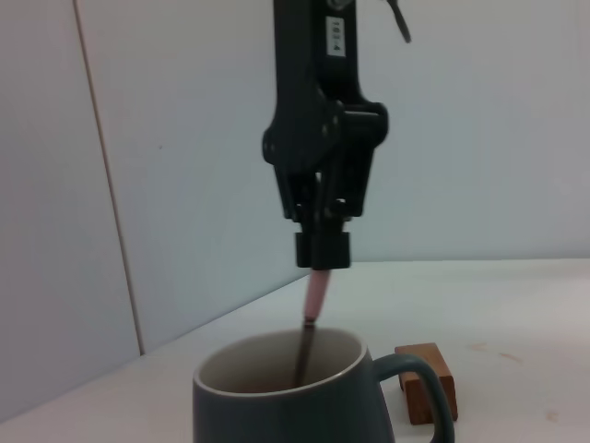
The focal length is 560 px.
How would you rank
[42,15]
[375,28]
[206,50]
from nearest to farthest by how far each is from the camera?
[42,15] → [206,50] → [375,28]

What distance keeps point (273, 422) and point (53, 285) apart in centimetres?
36.7

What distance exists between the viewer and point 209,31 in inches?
26.85

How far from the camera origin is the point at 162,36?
0.619 metres

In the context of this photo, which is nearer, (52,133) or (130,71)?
(52,133)

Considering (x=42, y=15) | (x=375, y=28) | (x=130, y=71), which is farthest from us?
(x=375, y=28)

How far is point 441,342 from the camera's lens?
48.6 cm

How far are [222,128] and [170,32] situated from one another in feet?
0.417

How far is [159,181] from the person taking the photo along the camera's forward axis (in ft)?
2.010

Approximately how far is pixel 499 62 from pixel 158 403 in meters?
0.552

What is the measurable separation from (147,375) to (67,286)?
11.1cm

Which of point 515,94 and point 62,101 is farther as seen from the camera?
point 515,94

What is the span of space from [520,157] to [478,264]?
0.147m

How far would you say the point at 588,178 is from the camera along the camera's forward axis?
0.669 metres

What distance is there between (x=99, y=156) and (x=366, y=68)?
0.408 metres

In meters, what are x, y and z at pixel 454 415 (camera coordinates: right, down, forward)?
(0.102, 0.119, 0.350)

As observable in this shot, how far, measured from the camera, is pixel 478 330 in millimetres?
502

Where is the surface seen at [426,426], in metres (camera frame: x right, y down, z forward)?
(0.085, 0.125, 0.349)

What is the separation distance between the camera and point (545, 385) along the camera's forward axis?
0.380 m

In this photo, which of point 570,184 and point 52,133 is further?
point 570,184

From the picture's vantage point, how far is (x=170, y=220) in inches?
24.61

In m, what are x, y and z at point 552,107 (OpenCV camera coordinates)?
(0.312, -0.138, 0.672)

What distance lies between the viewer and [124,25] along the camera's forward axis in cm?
57.7
